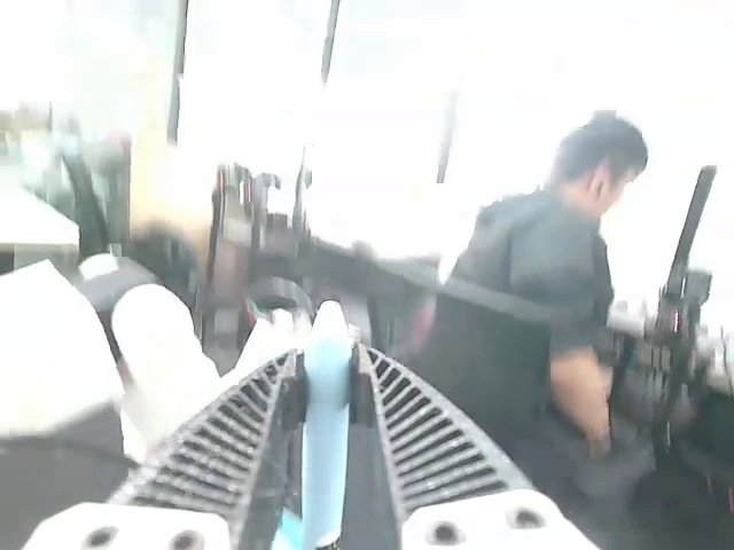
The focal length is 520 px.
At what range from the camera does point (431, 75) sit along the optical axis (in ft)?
9.095

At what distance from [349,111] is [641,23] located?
57.62 inches

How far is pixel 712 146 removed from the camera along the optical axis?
6.521 feet

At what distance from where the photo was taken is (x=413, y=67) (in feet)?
9.261

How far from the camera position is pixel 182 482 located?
0.083 metres

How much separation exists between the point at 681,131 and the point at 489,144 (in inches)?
31.88

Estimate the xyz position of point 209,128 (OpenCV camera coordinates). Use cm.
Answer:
(-87.7, -80.6, 302.7)

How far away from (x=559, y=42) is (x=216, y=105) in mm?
1855

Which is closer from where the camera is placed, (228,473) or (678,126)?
(228,473)

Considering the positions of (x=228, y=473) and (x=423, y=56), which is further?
(x=423, y=56)

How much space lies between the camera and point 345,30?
3.012 meters

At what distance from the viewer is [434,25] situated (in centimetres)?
278.7

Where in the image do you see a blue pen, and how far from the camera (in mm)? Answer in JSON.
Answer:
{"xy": [326, 394], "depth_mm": 122}

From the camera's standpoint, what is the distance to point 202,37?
298.0 centimetres

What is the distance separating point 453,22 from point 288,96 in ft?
3.269

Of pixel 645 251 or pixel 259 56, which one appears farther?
pixel 259 56

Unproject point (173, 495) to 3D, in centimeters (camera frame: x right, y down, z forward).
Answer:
(-2.9, 3.5, 8.0)

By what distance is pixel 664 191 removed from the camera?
202.8 cm
